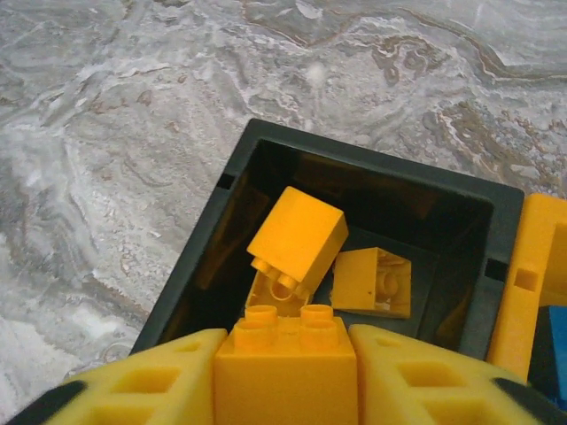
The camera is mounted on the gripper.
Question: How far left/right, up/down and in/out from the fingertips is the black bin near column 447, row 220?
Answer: right by 7.4 cm, then up by 0.1 cm, then forward by 7.2 cm

